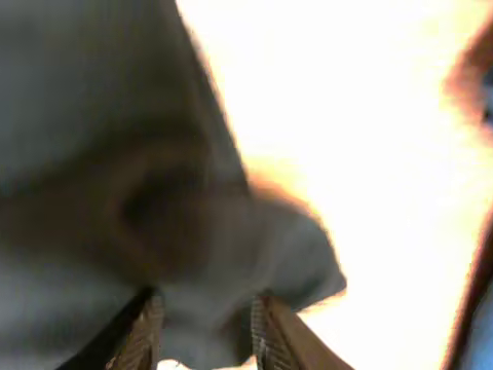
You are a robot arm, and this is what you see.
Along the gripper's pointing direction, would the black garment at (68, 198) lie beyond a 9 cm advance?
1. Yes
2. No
2. No
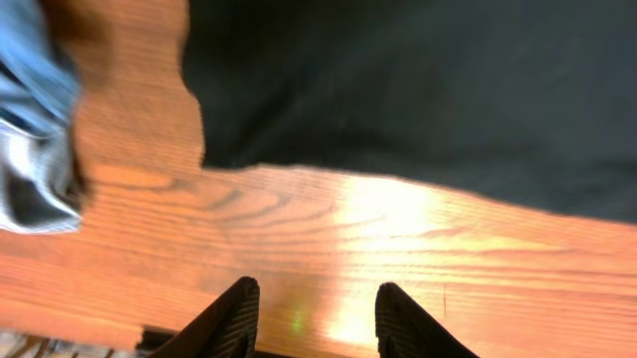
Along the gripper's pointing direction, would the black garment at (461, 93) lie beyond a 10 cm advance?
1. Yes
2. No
2. No
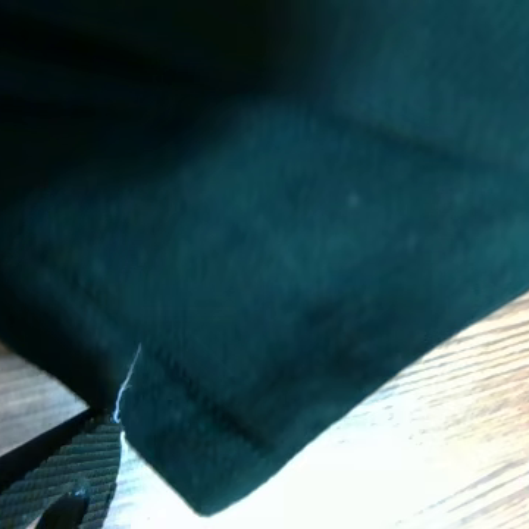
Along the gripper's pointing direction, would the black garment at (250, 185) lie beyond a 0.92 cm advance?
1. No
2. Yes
2. Yes
